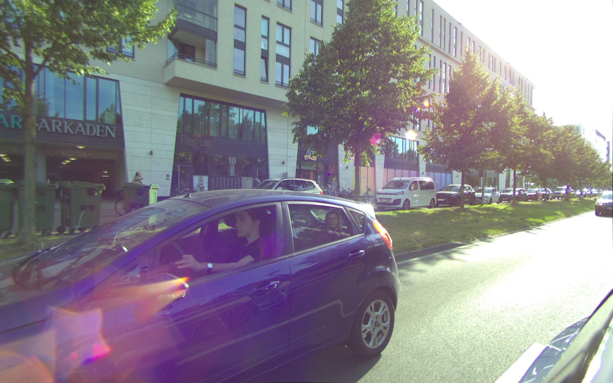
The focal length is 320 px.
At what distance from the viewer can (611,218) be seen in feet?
56.2

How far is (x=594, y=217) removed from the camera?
17.7m

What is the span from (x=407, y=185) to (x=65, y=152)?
22.2m

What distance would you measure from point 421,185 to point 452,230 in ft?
29.4

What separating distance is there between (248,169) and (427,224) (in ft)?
70.1

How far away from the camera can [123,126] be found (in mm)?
18715

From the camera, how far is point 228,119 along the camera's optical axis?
2336 centimetres

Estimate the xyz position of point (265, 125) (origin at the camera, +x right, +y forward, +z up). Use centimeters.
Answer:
(-298, 2533, 478)

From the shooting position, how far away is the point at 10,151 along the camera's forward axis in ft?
63.7

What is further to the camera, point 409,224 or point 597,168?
point 597,168

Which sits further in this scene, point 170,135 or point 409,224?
point 170,135

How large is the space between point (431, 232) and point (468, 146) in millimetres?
11067

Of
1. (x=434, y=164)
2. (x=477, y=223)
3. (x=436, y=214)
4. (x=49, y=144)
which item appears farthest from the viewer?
(x=434, y=164)

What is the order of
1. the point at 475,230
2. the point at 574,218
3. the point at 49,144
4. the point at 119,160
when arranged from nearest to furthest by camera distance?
1. the point at 475,230
2. the point at 574,218
3. the point at 49,144
4. the point at 119,160

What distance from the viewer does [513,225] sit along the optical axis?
1262 centimetres

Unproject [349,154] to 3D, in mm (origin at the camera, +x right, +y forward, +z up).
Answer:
(2127, 14474, 1445)

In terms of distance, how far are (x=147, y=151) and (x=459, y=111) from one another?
757 inches

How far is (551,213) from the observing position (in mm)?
18532

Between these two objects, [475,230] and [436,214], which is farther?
[436,214]

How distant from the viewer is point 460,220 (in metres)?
13.5

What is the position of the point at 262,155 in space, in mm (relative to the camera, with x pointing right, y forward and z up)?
(-3150, 25326, 2466)

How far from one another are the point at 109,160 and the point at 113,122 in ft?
25.3

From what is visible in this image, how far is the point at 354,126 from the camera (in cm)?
1240
